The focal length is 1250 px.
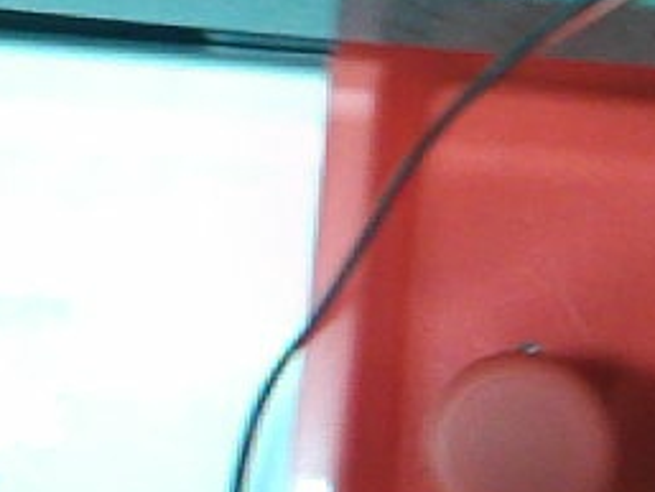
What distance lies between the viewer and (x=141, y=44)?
0.336 m

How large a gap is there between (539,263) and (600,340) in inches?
0.96

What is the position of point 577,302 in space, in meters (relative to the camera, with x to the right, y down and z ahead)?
(0.063, 0.014, 0.314)

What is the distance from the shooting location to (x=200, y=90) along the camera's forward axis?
1.090 feet

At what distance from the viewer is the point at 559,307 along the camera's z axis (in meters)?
0.314

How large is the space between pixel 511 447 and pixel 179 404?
0.112m

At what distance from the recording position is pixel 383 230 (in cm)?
29.8

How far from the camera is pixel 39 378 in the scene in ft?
1.071

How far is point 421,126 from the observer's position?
303 millimetres

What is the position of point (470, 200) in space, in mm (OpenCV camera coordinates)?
(37, -12, 320)

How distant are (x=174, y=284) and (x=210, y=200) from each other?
24mm

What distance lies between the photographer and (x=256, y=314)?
323mm

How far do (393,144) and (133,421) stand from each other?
9.7 centimetres

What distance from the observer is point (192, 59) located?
0.334m

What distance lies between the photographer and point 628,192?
316 millimetres

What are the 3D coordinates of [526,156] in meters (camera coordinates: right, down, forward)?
(0.051, -0.023, 0.320)

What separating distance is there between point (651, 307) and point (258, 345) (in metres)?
0.099
